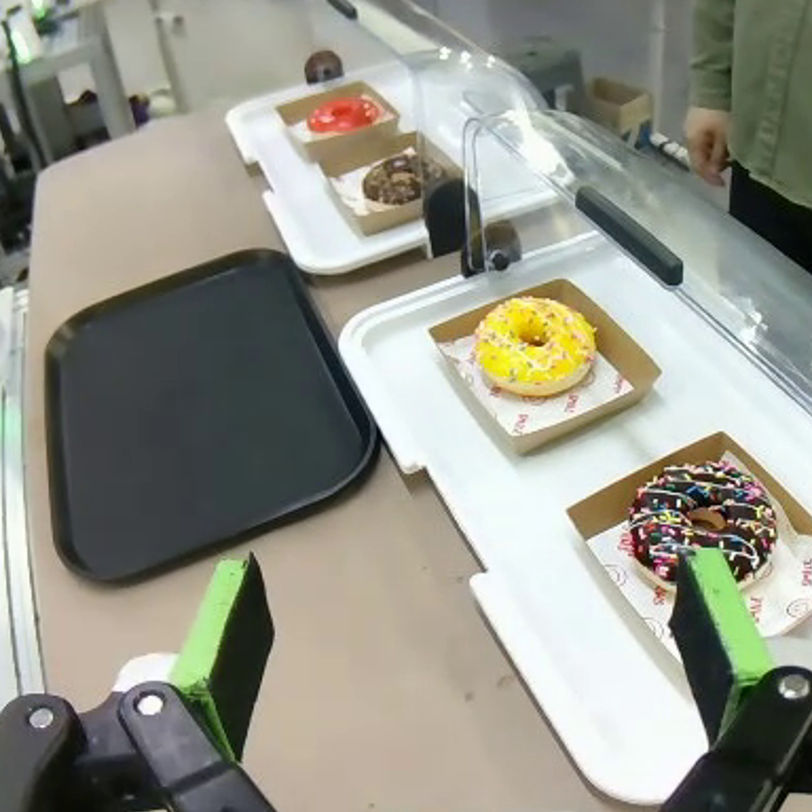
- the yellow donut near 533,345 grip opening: 3.4 inches
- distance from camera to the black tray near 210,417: 22.8 inches
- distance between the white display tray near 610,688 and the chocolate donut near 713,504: 5.1 inches
